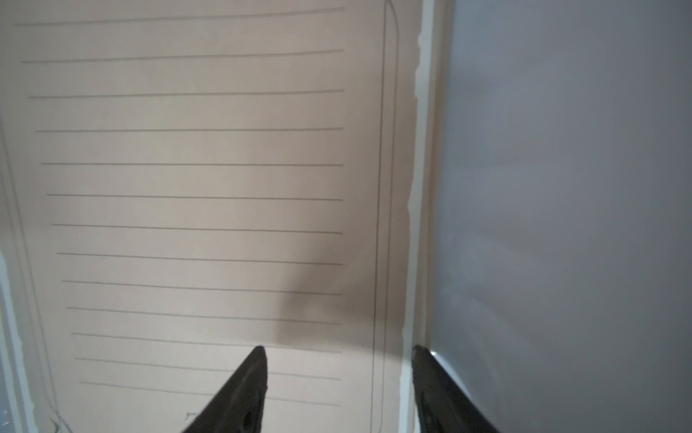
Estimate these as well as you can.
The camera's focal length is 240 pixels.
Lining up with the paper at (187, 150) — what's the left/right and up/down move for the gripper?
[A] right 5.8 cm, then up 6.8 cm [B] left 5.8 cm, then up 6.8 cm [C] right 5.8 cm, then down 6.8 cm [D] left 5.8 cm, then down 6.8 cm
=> B
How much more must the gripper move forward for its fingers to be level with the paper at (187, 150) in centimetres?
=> 3.0 cm
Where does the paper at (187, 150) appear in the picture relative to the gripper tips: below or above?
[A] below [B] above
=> B
